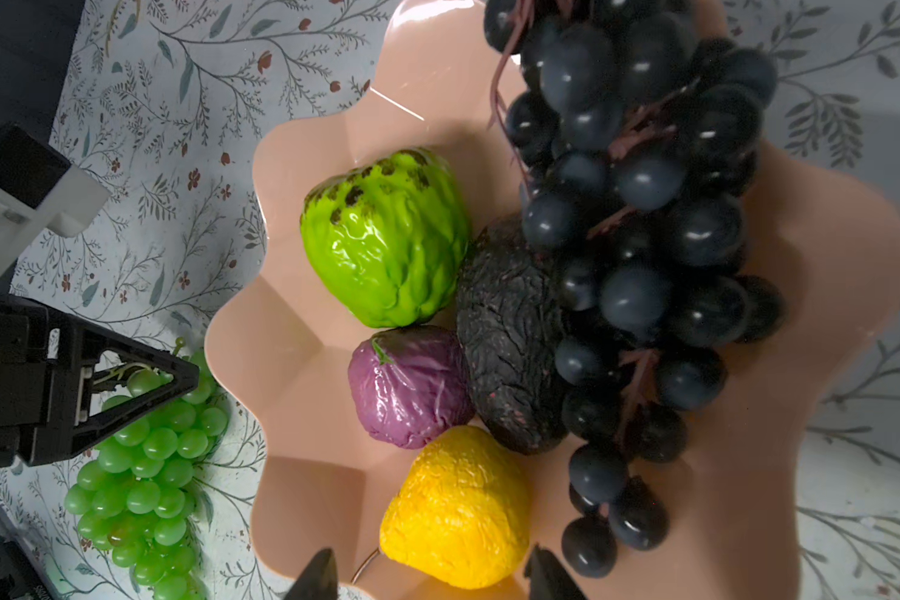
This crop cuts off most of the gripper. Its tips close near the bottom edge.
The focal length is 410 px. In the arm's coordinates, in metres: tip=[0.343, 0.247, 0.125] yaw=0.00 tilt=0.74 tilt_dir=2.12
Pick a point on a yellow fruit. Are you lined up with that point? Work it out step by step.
Yellow fruit: pixel (454, 529)
Where the gripper would land if it went straight down: (501, 524)
Error right in the image ≈ -0.015 m
Error up in the image ≈ -0.002 m
Image right, in the arm's axes = (cos(yaw), sin(yaw)) = (cos(0.00), sin(0.00)) = (1.000, 0.000)
Image up, in the arm's axes = (-sin(yaw), cos(yaw)) = (0.000, 1.000)
Move = error right × image right + error up × image up = -0.015 × (1.000, 0.000) + (-0.002) × (0.000, 1.000) = (-0.015, -0.002) m
Goal = tip + move = (0.343, 0.247) + (-0.015, -0.002) = (0.328, 0.245) m
Length of the move = √((-0.015)² + (-0.002)²) = 0.015 m
Lined up (within 0.02 m)? 0.015 < 0.02, so yes
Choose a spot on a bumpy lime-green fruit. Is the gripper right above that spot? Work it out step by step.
Bumpy lime-green fruit: pixel (385, 216)
Where the gripper would land if it went straight down: (501, 524)
Error right in the image ≈ -0.037 m
Error up in the image ≈ 0.101 m
Image right, in the arm's axes = (cos(yaw), sin(yaw)) = (cos(0.00), sin(0.00)) = (1.000, 0.000)
Image up, in the arm's axes = (-sin(yaw), cos(yaw)) = (0.000, 1.000)
Move = error right × image right + error up × image up = -0.037 × (1.000, 0.000) + 0.101 × (0.000, 1.000) = (-0.037, 0.101) m
Goal = tip + move = (0.343, 0.247) + (-0.037, 0.101) = (0.306, 0.348) m
Length of the move = √((-0.037)² + 0.101²) = 0.108 m
Lined up (within 0.02 m)? 0.108 ≥ 0.02, so no
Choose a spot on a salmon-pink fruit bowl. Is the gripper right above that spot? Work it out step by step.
Salmon-pink fruit bowl: pixel (701, 598)
Where the gripper would land if it went straight down: (501, 524)
Error right in the image ≈ 0.057 m
Error up in the image ≈ -0.013 m
Image right, in the arm's axes = (cos(yaw), sin(yaw)) = (cos(0.00), sin(0.00)) = (1.000, 0.000)
Image up, in the arm's axes = (-sin(yaw), cos(yaw)) = (0.000, 1.000)
Move = error right × image right + error up × image up = 0.057 × (1.000, 0.000) + (-0.013) × (0.000, 1.000) = (0.057, -0.013) m
Goal = tip + move = (0.343, 0.247) + (0.057, -0.013) = (0.400, 0.234) m
Length of the move = √(0.057² + (-0.013)²) = 0.058 m
Lined up (within 0.02 m)? 0.058 ≥ 0.02, so no
